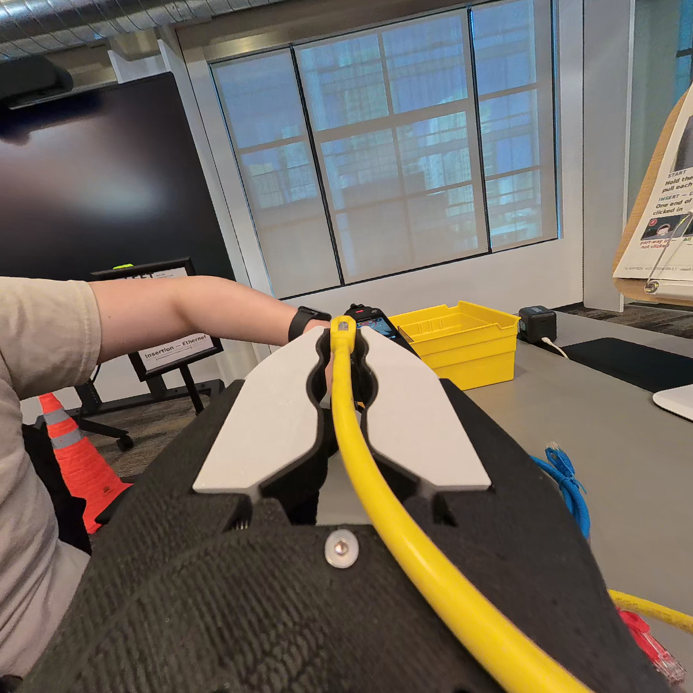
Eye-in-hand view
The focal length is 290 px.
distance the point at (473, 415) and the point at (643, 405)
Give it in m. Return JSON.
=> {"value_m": 0.41}
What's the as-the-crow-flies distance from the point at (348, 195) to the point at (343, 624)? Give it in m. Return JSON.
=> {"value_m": 3.14}
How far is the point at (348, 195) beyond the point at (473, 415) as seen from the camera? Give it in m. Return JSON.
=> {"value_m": 2.72}
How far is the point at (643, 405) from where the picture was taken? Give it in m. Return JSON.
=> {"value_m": 0.34}
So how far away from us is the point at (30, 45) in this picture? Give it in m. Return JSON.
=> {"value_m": 1.85}
